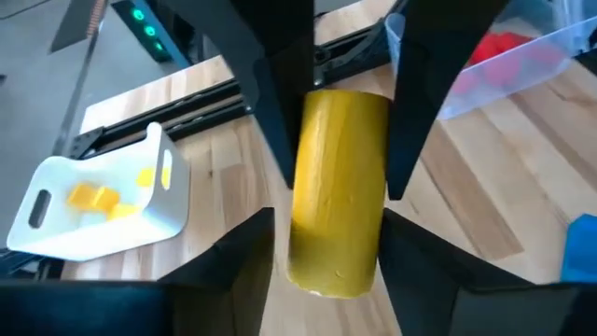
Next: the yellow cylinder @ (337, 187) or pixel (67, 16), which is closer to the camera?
yellow cylinder @ (337, 187)

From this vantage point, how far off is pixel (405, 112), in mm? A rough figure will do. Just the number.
78

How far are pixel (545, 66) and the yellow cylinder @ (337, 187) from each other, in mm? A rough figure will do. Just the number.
403

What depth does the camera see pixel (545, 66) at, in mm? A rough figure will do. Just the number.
351

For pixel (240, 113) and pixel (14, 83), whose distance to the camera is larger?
pixel (14, 83)

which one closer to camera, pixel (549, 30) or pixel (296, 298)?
pixel (296, 298)

